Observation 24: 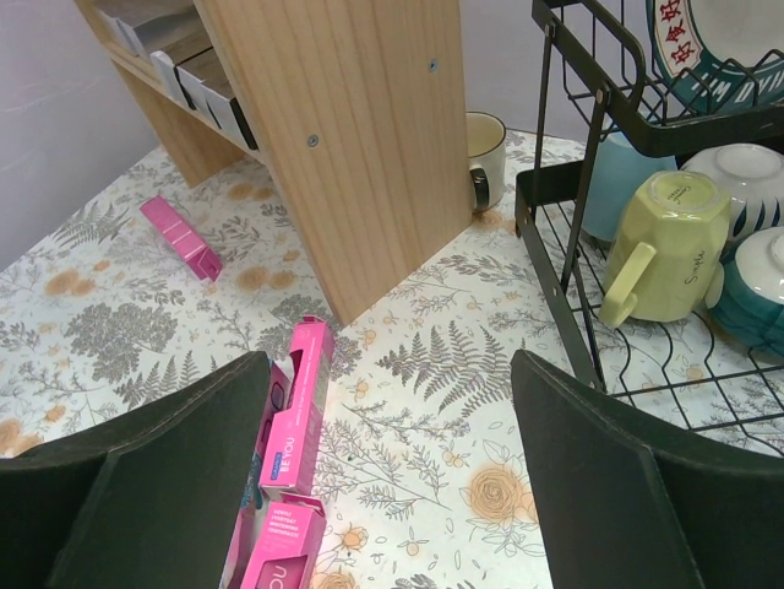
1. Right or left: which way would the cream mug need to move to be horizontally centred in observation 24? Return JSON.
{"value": "left"}
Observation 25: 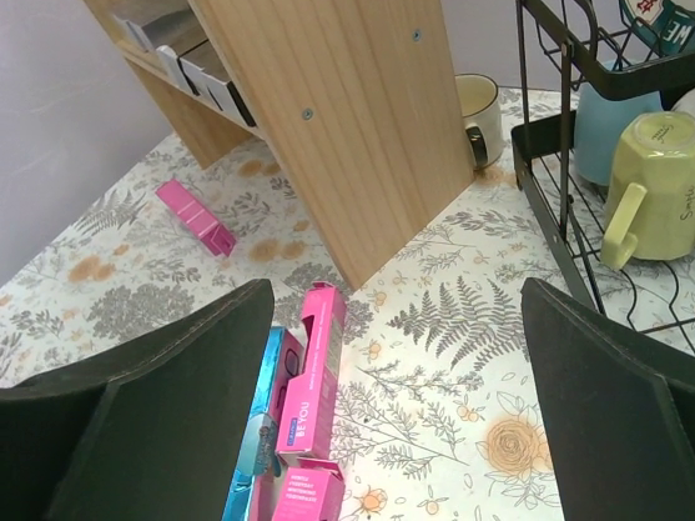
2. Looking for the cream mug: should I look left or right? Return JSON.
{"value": "right"}
